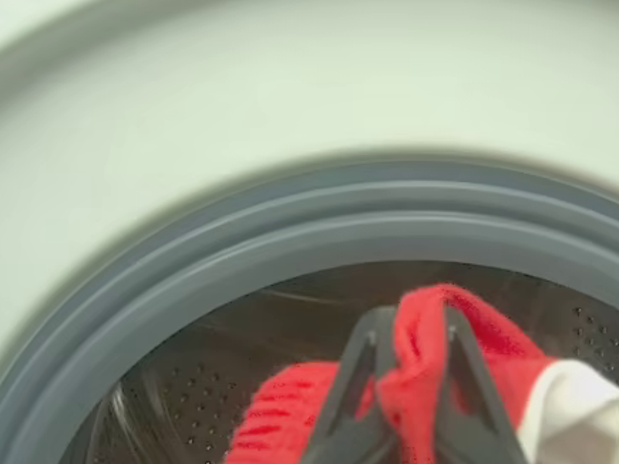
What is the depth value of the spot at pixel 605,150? 0.208 m, roughly.
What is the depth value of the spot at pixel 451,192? 0.217 m, roughly.
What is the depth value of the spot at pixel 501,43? 0.206 m, roughly.
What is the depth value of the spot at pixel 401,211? 0.223 m, roughly.
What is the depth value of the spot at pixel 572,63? 0.203 m, roughly.
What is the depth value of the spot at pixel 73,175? 0.235 m, roughly.
